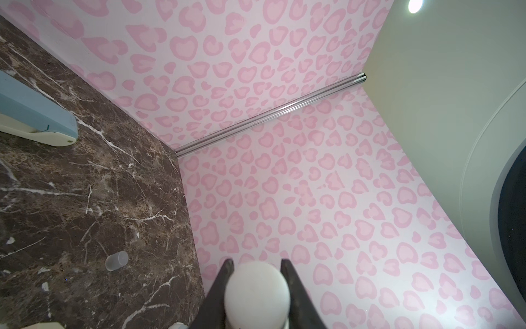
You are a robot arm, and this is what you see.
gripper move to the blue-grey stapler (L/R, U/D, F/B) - Left 29.4 cm, up 3.2 cm, forward 20.1 cm.
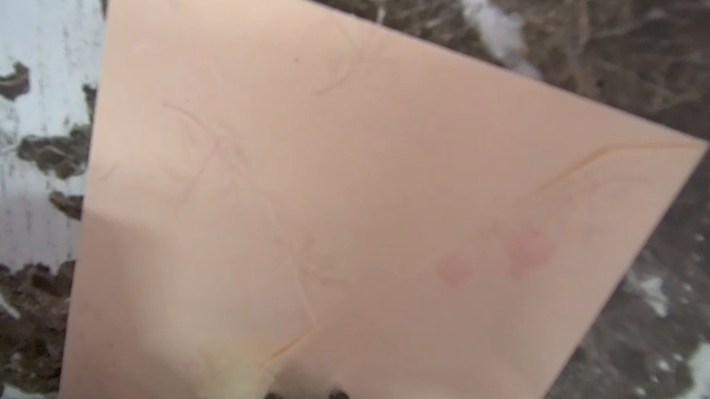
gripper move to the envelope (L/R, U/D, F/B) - Right 1.6 cm, up 4.2 cm, forward 0.5 cm.
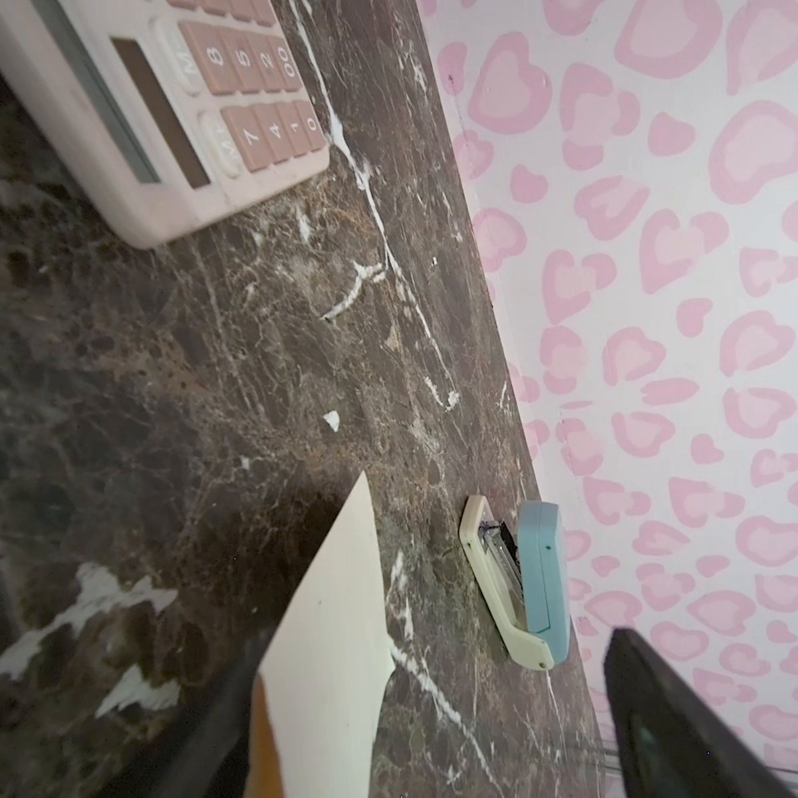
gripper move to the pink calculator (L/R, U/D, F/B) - Left 7.2 cm, up 10.2 cm, forward 7.9 cm.
